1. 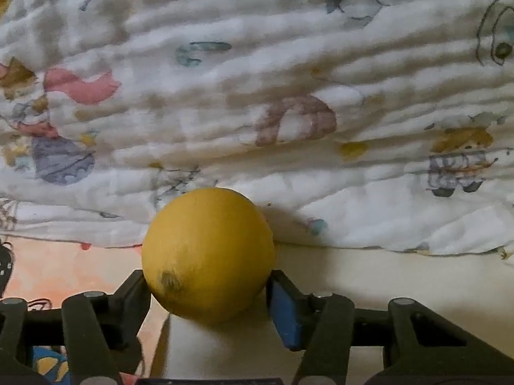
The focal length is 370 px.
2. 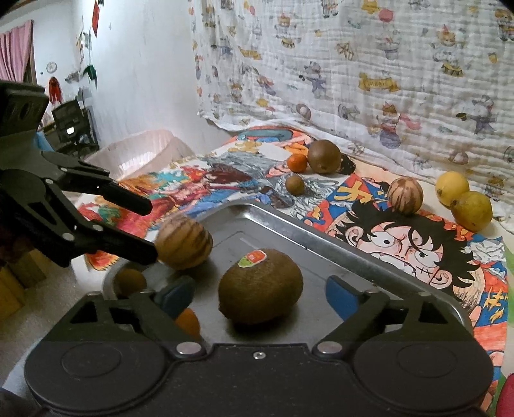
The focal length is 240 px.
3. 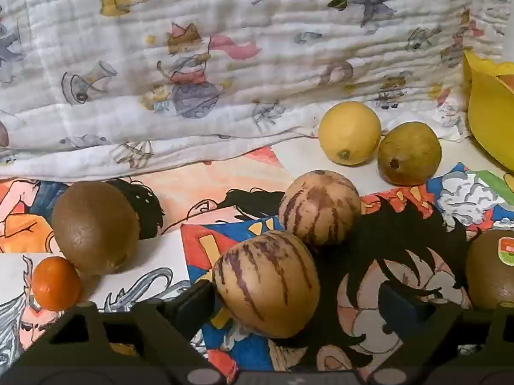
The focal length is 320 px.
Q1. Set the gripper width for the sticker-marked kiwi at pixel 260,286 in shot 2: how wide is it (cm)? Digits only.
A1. 6.3

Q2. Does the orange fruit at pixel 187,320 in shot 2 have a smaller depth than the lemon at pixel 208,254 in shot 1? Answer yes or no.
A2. No

